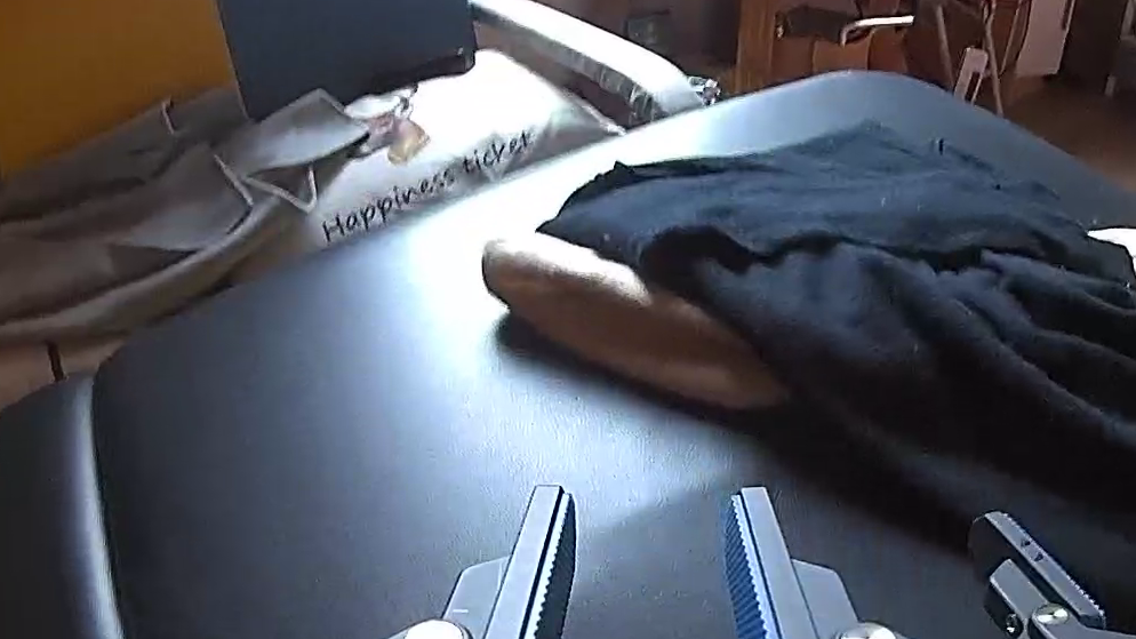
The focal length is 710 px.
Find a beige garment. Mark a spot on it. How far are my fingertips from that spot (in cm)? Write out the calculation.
Where the fingertips would meet: at (646, 500), depth ≈ 13.1 cm
Beige garment: at (565, 292), depth ≈ 42.8 cm
Ahead = object depth − fingertip depth = 42.8 − 13.1 = 29.7 cm
Right of the fingertips ≈ -5.0 cm
Down from the fingertips ≈ -5.0 cm
Distance = √(ahead² + right² + down²) = √(29.7² + (-5.0)² + (-5.0)²) = 30.5 cm
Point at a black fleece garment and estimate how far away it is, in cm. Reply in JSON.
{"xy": [927, 302], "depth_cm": 36.0}
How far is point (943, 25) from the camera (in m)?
1.573
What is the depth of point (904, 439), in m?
0.364
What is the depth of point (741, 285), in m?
0.396
